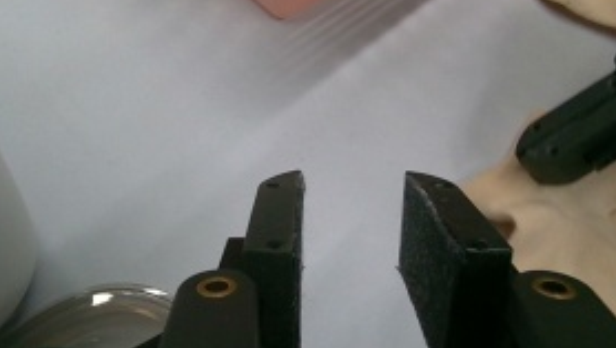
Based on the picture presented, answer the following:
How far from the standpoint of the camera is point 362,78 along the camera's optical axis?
0.20 metres

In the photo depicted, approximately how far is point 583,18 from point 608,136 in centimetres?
11.9

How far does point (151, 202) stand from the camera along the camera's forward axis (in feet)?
0.51

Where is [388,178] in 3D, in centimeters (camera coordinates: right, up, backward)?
(3.1, -0.2, -18.3)

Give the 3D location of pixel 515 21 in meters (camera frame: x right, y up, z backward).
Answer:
(0.103, 0.076, -0.244)

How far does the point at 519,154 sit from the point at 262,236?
134 millimetres

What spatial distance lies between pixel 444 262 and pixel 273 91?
0.12 metres

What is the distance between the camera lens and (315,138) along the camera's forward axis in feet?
0.60

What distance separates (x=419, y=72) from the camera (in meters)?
0.21

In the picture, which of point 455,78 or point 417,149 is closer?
point 417,149

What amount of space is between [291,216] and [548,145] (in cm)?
12.7

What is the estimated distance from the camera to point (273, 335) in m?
0.08

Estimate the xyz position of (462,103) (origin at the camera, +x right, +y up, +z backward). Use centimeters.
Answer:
(6.6, 3.0, -21.0)

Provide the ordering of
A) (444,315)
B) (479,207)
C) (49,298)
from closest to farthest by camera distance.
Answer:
(444,315) < (49,298) < (479,207)

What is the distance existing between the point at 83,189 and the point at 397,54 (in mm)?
139

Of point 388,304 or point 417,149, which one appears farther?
point 417,149

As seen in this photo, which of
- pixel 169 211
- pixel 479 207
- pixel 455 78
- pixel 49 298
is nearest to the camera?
pixel 49 298

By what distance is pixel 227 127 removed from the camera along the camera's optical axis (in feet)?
0.58

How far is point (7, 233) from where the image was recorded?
0.11m

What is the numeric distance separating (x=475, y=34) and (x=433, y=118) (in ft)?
0.20

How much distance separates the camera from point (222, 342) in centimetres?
6.0

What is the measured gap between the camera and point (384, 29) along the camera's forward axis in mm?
219

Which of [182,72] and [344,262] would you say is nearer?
[344,262]
